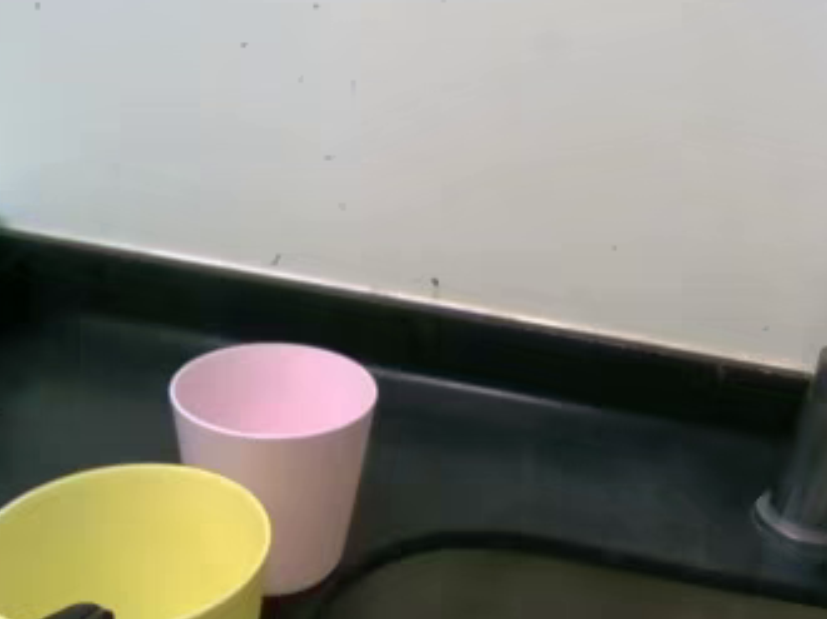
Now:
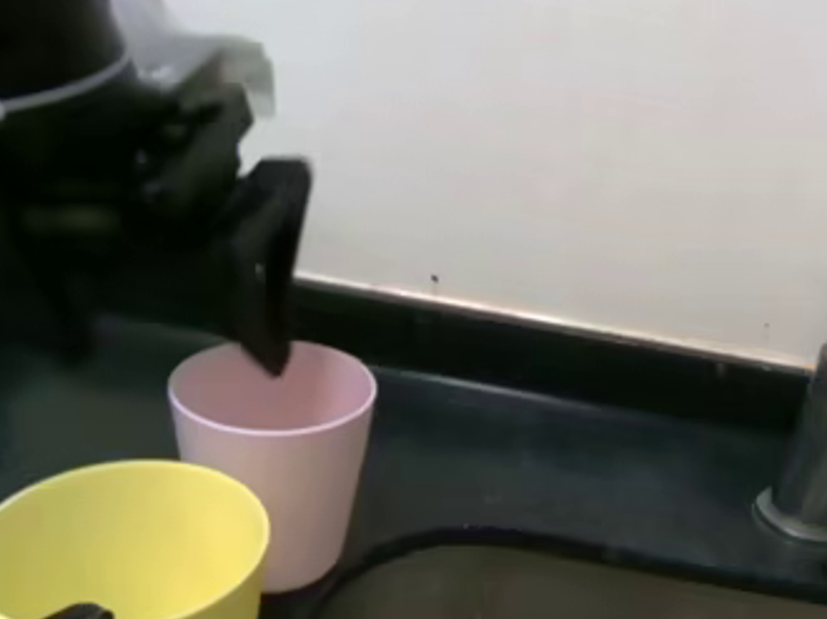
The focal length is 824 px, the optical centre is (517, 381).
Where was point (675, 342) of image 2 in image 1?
[675, 345]
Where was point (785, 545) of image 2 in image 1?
[785, 548]
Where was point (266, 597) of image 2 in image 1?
[268, 600]
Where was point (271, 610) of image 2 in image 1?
[273, 612]
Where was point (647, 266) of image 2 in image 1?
[647, 270]
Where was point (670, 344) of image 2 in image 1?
[670, 347]
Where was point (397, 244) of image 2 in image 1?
[397, 247]
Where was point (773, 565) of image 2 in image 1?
[773, 568]
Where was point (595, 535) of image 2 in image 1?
[595, 537]
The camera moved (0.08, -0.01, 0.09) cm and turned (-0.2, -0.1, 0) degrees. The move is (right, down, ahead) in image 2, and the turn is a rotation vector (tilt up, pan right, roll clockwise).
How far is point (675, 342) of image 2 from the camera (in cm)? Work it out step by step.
In image 1: (675, 345)
Lens distortion: small
With the camera's turn undone = (675, 345) rotated by (0.2, 0.1, 0) degrees = (677, 342)
Parallax in x = 677 - 675 = 2 px, too small to triangulate
Depth ≈ 48.6 cm
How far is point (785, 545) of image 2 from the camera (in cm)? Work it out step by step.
In image 1: (785, 548)
Lens distortion: small
With the camera's turn undone = (785, 548) rotated by (0.2, 0.1, 0) degrees = (786, 545)
Parallax in x = 786 - 785 = 1 px, too small to triangulate
Depth ≈ 39.6 cm
